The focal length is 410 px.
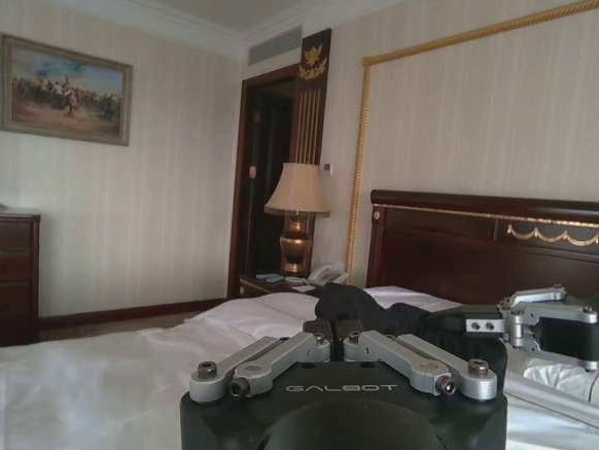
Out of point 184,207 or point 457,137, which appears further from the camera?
point 184,207

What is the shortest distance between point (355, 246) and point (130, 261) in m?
1.865

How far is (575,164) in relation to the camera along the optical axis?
5.253 ft

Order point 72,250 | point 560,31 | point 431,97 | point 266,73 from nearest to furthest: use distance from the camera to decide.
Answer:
point 560,31, point 431,97, point 72,250, point 266,73

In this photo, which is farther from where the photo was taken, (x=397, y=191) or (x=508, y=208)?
(x=397, y=191)

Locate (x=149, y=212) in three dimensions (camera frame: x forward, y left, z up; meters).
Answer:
(3.319, 1.216, 0.099)

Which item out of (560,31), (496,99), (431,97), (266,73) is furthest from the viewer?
(266,73)

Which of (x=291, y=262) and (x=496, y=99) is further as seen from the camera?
(x=291, y=262)

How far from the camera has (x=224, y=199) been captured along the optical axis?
3.714 meters

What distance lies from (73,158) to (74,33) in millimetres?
858

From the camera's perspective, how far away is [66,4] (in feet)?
9.236

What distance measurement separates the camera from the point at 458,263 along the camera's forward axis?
1.946 m

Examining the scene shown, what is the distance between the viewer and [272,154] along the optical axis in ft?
12.089

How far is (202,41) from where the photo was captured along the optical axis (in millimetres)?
3424

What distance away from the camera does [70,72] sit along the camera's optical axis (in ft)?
9.393

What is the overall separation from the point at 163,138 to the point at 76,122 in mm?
627

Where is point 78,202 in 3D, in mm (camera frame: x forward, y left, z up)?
(2992, 1616, 165)

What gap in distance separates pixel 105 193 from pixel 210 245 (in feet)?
3.225

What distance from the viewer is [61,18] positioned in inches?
110.52

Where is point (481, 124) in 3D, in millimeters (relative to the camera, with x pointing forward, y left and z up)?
(1915, -864, 479)

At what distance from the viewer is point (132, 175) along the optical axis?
320.4cm

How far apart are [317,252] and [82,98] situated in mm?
2001

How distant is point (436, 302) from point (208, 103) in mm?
2589
